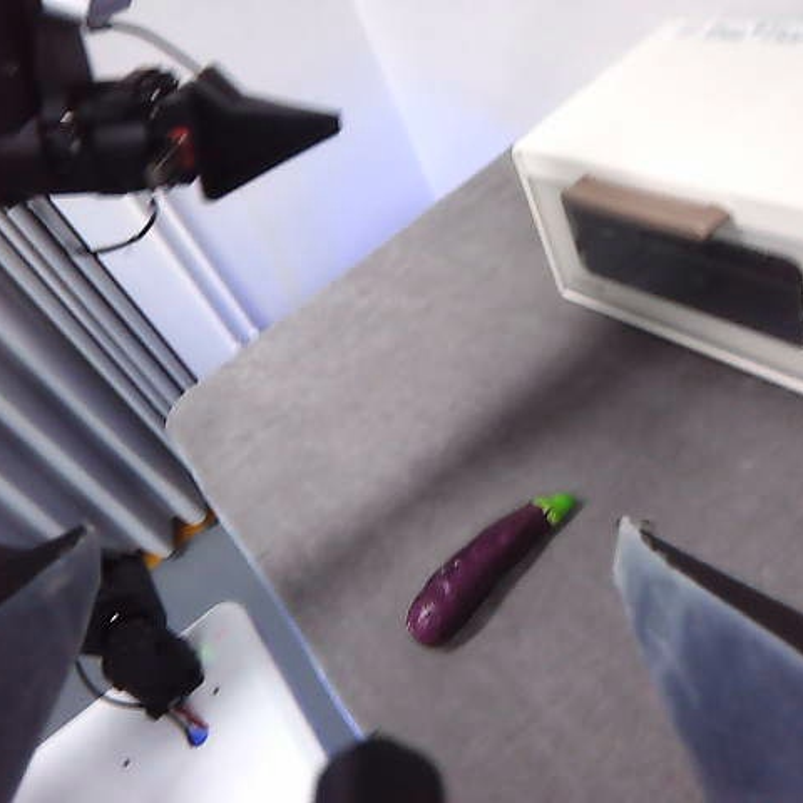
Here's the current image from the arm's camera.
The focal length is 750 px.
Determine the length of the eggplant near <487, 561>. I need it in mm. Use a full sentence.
The span of the eggplant near <487, 561> along its longest direction is 159 mm.
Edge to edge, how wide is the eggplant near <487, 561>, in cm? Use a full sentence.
From the image, the width of the eggplant near <487, 561> is estimated at 3.8 cm.
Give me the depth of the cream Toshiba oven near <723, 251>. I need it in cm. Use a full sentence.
The cream Toshiba oven near <723, 251> appears at a camera distance of 54.1 cm.
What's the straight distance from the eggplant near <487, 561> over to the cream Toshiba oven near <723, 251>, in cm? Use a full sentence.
The cream Toshiba oven near <723, 251> lies at a distance from the eggplant near <487, 561> of about 28.3 cm.
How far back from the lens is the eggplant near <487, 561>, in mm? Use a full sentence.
The camera sees the eggplant near <487, 561> at a depth of 577 mm.
